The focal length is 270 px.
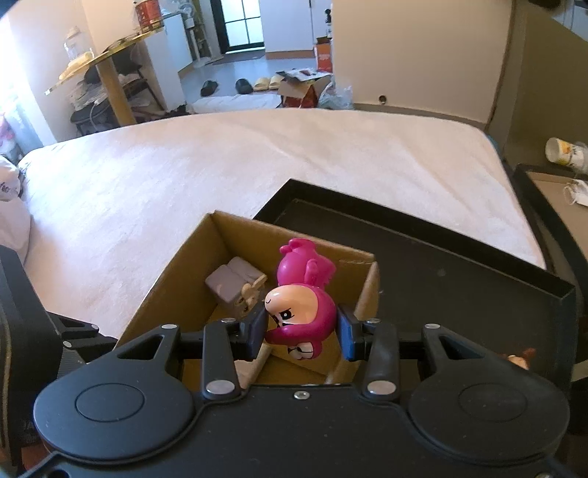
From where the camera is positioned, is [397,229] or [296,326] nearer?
[296,326]

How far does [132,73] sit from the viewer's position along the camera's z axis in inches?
45.81

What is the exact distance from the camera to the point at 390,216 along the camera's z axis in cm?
30.9

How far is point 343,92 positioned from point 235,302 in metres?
1.330

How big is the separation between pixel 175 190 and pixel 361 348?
16.49 inches

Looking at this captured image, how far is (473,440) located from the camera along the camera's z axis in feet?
0.113

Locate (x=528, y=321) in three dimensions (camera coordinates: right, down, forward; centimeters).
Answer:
(25.7, 8.9, 22.3)

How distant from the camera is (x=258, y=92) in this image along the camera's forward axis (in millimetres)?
1654

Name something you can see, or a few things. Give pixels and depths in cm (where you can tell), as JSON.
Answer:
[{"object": "black tray", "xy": [459, 265], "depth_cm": 27.9}, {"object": "small figurine", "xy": [520, 359]}, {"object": "paper cup", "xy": [566, 154]}, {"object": "grey cube", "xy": [235, 281], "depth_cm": 23.9}, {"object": "side table", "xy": [551, 184]}, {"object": "pink figurine", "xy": [301, 298], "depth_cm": 12.0}]

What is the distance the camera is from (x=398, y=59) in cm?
108.5

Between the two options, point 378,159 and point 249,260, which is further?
point 378,159

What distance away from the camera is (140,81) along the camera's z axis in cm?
119.7

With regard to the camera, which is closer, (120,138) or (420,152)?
(420,152)

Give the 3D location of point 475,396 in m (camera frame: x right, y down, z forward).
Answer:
(0.040, 0.035, 0.046)

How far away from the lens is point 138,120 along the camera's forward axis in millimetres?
1358

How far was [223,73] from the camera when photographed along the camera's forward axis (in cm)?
207.6

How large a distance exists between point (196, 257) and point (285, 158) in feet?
0.873

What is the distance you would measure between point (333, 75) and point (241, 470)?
5.022 ft
